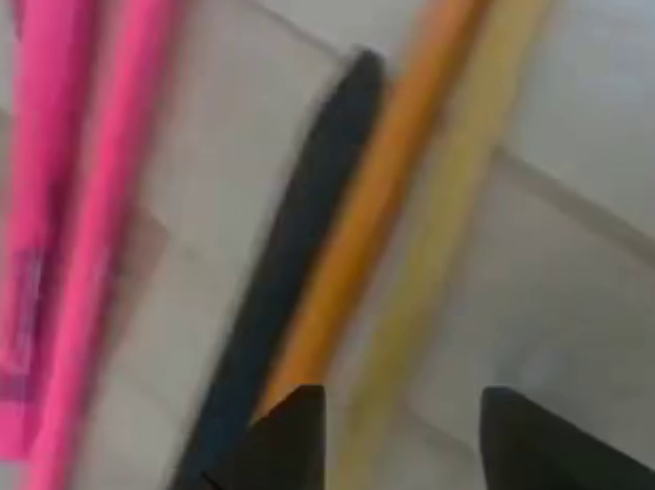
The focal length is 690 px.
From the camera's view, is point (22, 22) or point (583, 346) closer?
point (583, 346)

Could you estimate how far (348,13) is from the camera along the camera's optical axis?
11.6 cm

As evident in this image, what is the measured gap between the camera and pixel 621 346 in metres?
0.103

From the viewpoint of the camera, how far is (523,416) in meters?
0.091

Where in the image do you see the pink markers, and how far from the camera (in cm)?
[43, 141], 13.5 cm

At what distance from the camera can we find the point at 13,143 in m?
0.146

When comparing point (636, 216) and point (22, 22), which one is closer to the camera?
point (636, 216)

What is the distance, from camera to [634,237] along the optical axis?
10.1cm

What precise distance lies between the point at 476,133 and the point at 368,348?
4.0cm

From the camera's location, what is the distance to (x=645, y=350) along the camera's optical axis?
102 millimetres

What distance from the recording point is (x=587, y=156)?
103 mm

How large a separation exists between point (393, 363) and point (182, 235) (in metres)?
0.047

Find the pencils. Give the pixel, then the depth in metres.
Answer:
[400,141], 0.110 metres

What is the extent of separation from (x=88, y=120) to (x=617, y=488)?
11.3 cm

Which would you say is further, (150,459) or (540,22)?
(150,459)

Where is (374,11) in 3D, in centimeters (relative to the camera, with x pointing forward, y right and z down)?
(11.4, 0.8, -3.7)

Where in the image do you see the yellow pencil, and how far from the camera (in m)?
(455,205), 0.110 m

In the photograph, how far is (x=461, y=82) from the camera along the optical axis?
10.9 cm

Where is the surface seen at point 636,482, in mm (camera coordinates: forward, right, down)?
(70, 32, 25)

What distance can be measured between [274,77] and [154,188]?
3.2cm
